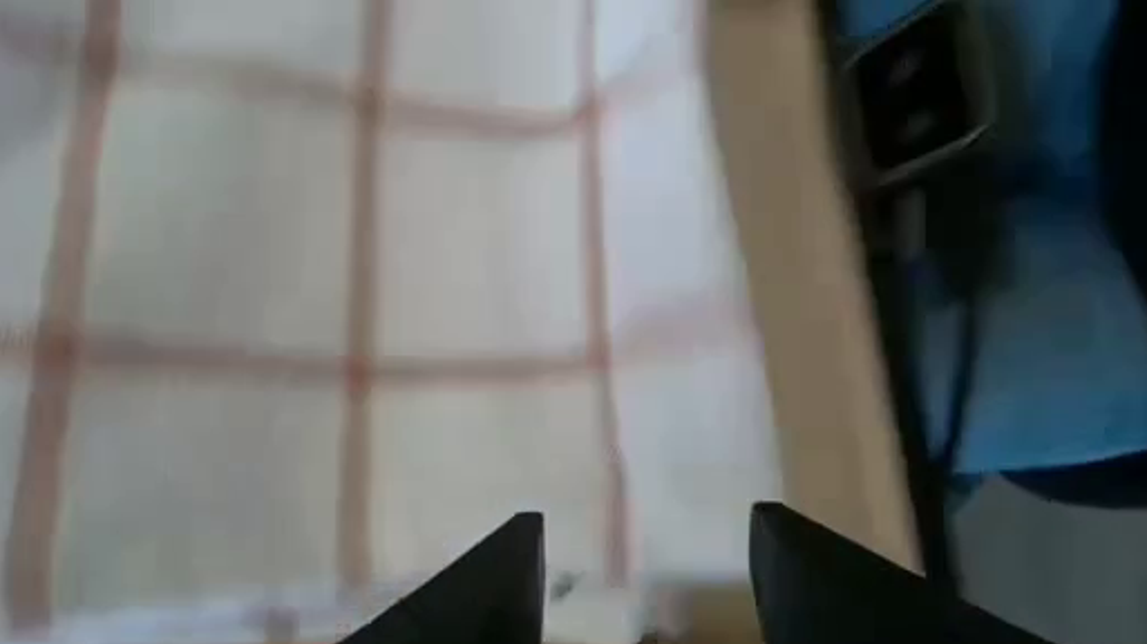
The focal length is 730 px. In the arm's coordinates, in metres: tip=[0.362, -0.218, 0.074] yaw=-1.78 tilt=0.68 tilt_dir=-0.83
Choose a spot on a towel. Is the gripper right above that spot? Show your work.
Towel: pixel (309, 302)
Going straight down, the gripper lands at: (498, 540)
Error right in the picture ≈ -0.047 m
Error up in the picture ≈ 0.053 m
Picture right, in the arm's axes = (cos(yaw), sin(yaw)) = (cos(-1.78), sin(-1.78)) = (-0.208, -0.978)
Picture up, in the arm's axes = (-sin(yaw), cos(yaw)) = (0.978, -0.208)
Move = error right × picture right + error up × picture up = -0.047 × (-0.208, -0.978) + 0.053 × (0.978, -0.208) = (0.062, 0.035) m
Target = tip + move = (0.362, -0.218) + (0.062, 0.035) = (0.424, -0.183) m
Length of the move = √(0.062² + 0.035²) = 0.071 m
Lined up (within 0.02 m)? 0.071 ≥ 0.02, so no
